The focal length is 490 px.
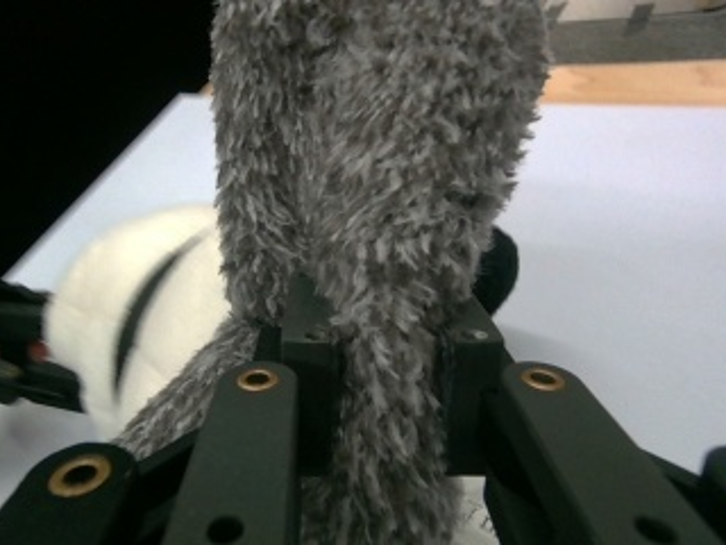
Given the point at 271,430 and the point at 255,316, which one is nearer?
the point at 271,430

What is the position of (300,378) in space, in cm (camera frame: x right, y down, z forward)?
(-1.0, 1.6, 7.7)

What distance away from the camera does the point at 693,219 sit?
0.254m

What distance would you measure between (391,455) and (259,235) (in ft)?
0.157

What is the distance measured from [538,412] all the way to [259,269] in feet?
0.189

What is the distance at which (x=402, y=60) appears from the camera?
3.26 inches

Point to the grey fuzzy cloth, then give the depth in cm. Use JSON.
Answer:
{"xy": [384, 146], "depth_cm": 8.3}

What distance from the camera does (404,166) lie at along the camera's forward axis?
8.1cm

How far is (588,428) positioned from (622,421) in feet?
0.575

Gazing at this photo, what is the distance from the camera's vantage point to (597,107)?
324 millimetres

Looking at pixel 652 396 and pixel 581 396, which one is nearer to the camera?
pixel 581 396

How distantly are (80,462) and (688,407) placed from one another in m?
0.226

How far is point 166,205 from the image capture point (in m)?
0.453

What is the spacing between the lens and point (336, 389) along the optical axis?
0.079 meters

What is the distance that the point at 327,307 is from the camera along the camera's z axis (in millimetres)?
87

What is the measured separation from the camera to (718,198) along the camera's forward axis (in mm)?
256

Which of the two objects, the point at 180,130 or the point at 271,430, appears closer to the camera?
the point at 271,430

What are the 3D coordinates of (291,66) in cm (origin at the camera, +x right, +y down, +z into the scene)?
(-1.4, -3.9, 9.2)
